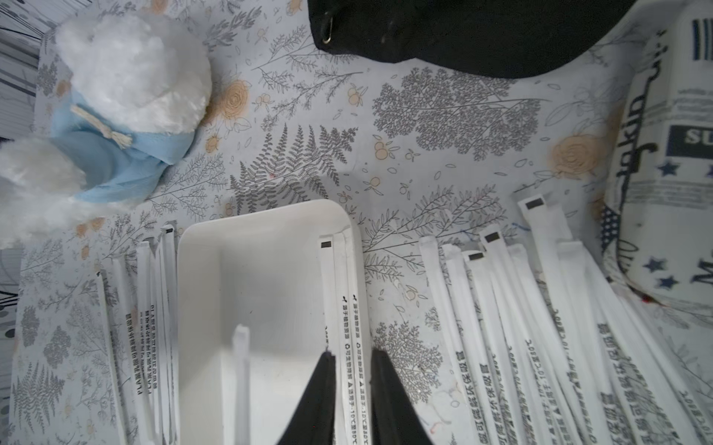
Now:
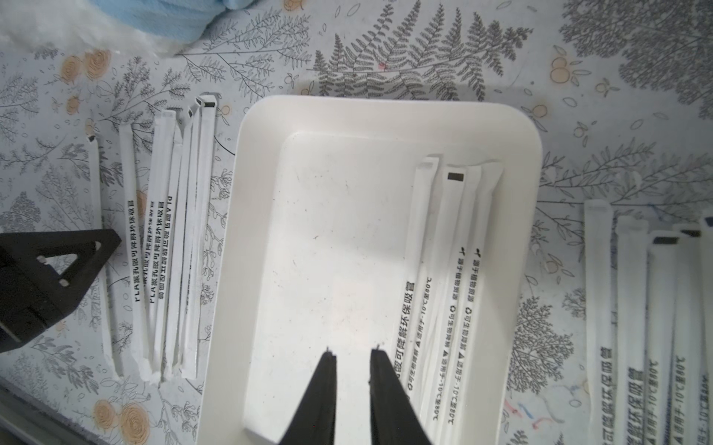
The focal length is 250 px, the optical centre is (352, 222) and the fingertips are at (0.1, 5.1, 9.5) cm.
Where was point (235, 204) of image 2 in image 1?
[187, 304]
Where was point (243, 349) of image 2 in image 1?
[212, 417]
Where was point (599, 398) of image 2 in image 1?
[466, 395]
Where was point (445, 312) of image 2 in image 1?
[342, 350]
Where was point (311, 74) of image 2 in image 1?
[230, 192]
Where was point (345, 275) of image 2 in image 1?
[274, 337]
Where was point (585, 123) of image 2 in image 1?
[405, 183]
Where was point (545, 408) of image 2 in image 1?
[435, 413]
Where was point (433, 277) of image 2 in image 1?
[328, 324]
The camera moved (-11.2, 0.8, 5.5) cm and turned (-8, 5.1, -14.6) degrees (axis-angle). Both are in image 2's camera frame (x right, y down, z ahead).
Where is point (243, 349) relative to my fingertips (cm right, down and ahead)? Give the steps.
In image 1: (212, 417)
Lens distortion: small
Corrected for the turn = (212, 417) rotated by (8, -5.1, 14.6) degrees = (155, 334)
Parallax in x = 155 - 243 = -88 px
Pixels from centre = 155 - 352 = -197 px
Depth = (focal length * move right - pixels from centre * move ahead) / parallax = (250 * (-11.2) - (-197) * 5.5) / (-88) = (-2800 - (-1083.5)) / (-88) = -1716.5 / (-88) = 19.5 cm
Right of the camera: about -8.5 cm
Down from the camera: about 9.3 cm
Offset = (right, down, depth) - fingertips = (-8.5, 9.3, 19.5) - (0.1, 5.1, 9.5) = (-8.6, 4.2, 10.0) cm
Between the fingers? no
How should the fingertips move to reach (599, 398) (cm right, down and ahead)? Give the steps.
In image 1: (466, 395)
Lens distortion: small
Corrected for the turn = (466, 395) rotated by (8, -5.1, 14.6) degrees = (395, 361)
Parallax in x = 395 - 599 = -204 px
Pixels from centre = 395 - 352 = 43 px
Depth = (focal length * move right - pixels from centre * move ahead) / parallax = (250 * (-11.2) - 43 * 5.5) / (-204) = (-2800 - 236.5) / (-204) = -3036.5 / (-204) = 14.9 cm
Right of the camera: about 14.7 cm
Down from the camera: about 9.8 cm
Offset = (right, down, depth) - fingertips = (14.7, 9.8, 14.9) - (0.1, 5.1, 9.5) = (14.6, 4.7, 5.4) cm
Between the fingers? no
